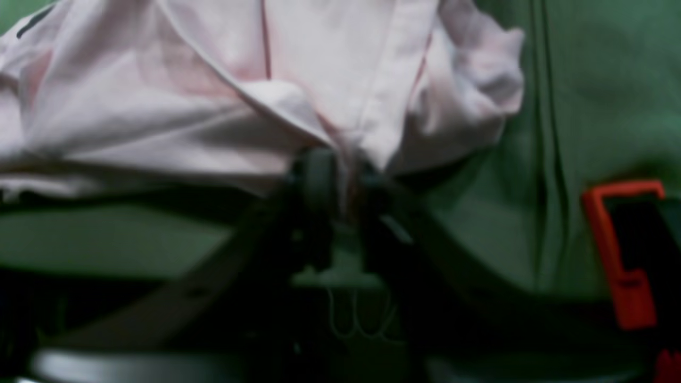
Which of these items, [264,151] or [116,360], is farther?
[264,151]

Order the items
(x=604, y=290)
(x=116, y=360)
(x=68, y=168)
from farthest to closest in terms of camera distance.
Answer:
1. (x=68, y=168)
2. (x=604, y=290)
3. (x=116, y=360)

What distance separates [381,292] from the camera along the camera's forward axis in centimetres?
13.2

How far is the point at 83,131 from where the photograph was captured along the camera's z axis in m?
0.134

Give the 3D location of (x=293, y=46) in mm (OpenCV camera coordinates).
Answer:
(-21, -63, 126)

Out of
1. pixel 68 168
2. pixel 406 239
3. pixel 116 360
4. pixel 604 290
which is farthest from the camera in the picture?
pixel 68 168

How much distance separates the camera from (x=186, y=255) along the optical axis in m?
0.149

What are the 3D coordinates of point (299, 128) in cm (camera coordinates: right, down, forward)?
(-1.6, -2.4, 11.3)

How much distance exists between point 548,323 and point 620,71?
14.8 centimetres

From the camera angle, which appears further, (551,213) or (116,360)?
(551,213)

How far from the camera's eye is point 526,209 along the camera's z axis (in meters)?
0.126

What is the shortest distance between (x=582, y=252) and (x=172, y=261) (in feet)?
0.616

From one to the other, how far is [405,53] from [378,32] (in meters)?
0.016

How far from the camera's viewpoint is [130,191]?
162 millimetres

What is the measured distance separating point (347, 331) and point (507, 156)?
0.107m

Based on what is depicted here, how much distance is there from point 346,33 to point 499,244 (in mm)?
110

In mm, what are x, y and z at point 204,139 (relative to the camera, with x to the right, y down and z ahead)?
(-60, -23, 128)

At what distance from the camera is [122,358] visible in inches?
1.54

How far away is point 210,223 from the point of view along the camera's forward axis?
153 mm

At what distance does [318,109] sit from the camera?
0.383 ft

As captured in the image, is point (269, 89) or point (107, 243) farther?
point (107, 243)

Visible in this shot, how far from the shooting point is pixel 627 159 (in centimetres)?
12.2

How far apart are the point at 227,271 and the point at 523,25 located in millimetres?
178
